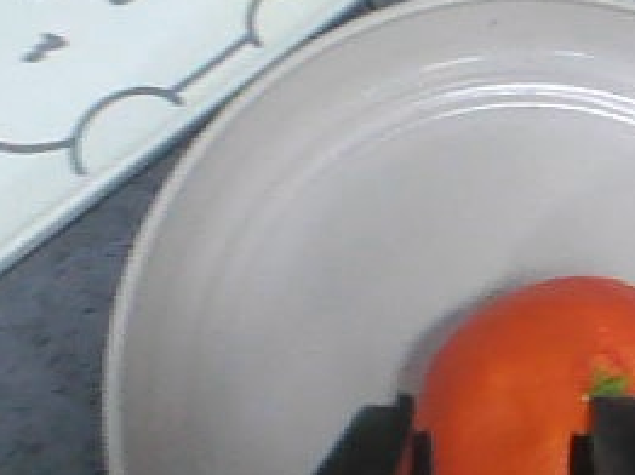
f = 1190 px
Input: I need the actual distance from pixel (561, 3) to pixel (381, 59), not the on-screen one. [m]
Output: ~0.047 m
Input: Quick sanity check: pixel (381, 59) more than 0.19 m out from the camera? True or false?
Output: true
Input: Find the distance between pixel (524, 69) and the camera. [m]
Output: ~0.299 m
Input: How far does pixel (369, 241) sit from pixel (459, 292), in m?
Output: ~0.026 m
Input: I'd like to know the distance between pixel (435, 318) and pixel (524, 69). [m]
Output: ~0.068 m
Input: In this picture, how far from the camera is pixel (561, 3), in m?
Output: ~0.289 m
